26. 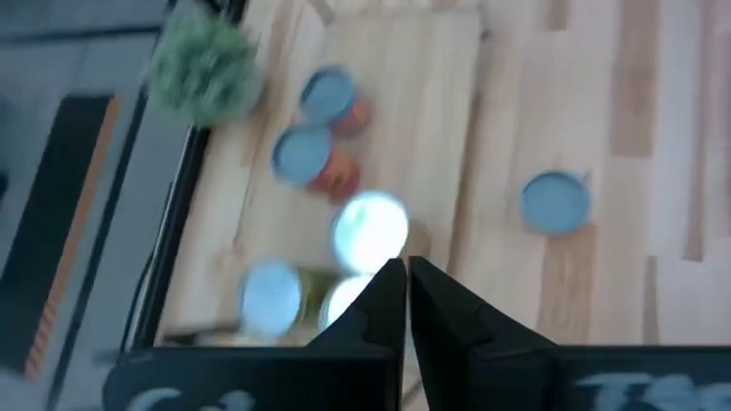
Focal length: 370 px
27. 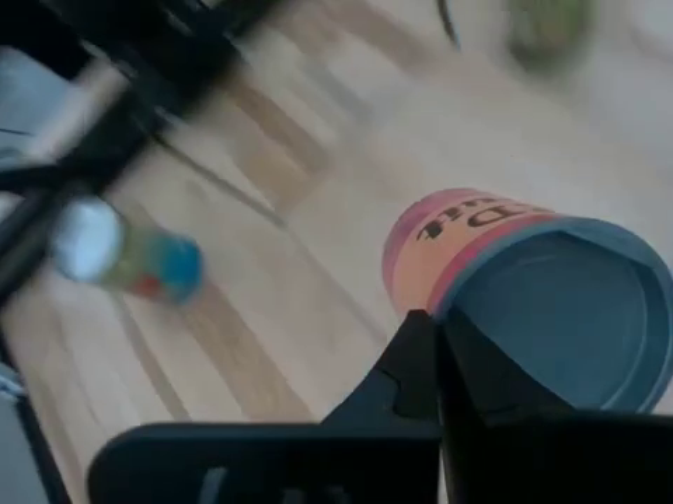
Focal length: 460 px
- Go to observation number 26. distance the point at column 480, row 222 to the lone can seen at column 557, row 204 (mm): 81
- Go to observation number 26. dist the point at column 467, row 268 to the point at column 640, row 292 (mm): 162
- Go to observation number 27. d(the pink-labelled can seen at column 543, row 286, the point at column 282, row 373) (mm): 301
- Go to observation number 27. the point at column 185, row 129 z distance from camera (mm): 520
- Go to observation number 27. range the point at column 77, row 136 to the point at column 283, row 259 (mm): 347
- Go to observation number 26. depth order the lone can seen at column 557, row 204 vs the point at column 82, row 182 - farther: point at column 82, row 182
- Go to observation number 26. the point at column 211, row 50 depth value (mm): 455
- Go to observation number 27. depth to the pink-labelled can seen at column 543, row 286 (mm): 114
